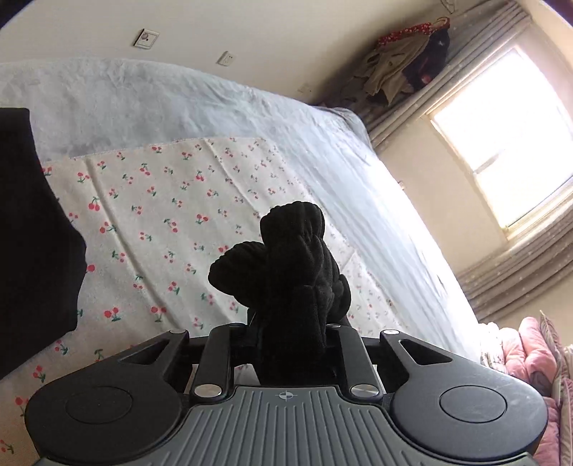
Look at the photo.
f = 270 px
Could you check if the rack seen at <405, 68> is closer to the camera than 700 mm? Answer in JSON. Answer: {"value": false}
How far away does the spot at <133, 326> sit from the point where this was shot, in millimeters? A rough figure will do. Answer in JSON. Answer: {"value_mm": 186}
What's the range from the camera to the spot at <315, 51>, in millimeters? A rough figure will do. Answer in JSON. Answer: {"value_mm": 1430}
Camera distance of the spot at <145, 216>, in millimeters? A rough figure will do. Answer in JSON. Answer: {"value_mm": 245}
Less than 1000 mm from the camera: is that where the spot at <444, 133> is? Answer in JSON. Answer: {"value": false}
